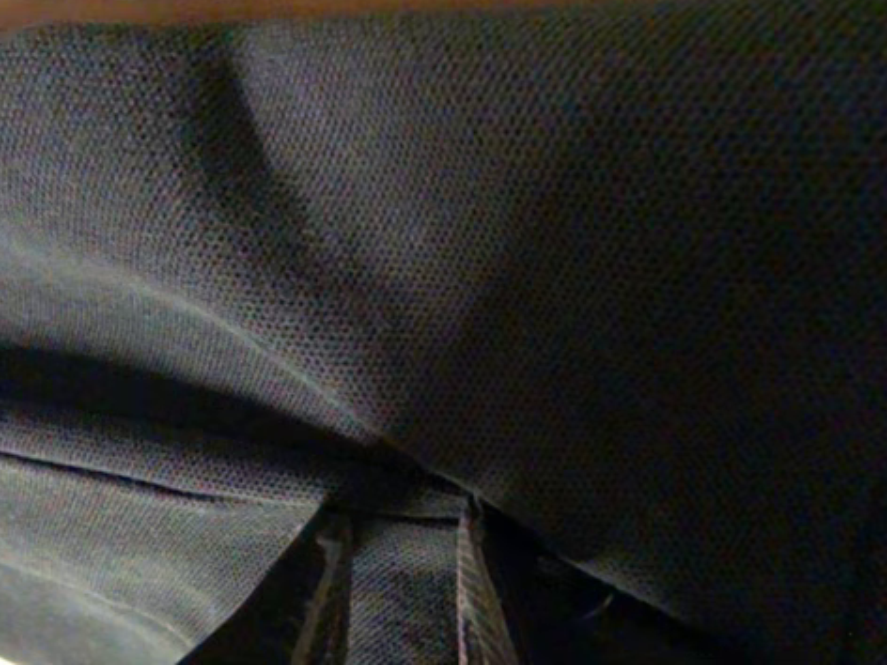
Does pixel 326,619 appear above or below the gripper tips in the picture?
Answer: below
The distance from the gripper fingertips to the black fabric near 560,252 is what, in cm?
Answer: approx. 5.4 centimetres
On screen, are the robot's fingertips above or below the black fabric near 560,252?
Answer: below
